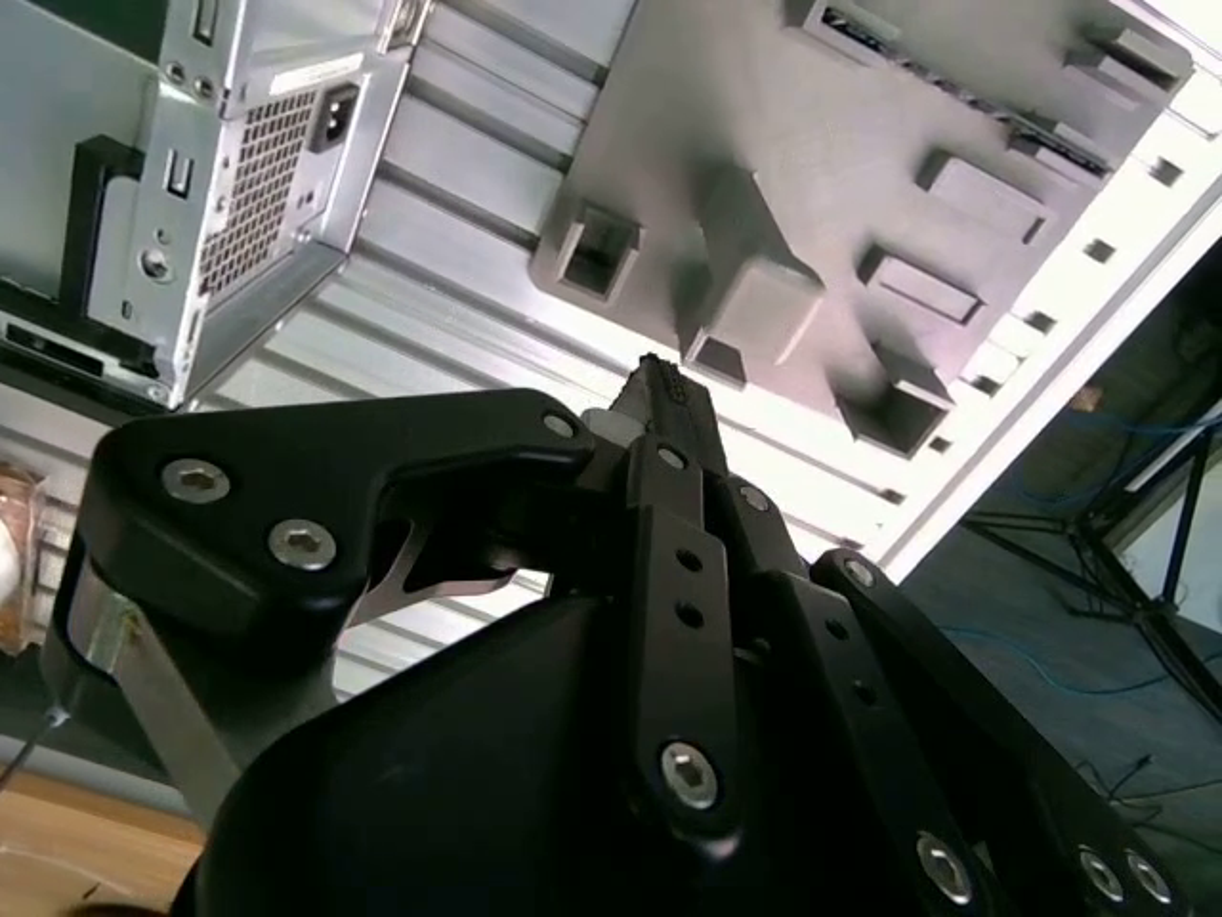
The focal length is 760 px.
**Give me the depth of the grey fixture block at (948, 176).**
321 mm

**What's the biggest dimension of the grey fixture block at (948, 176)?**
60 mm

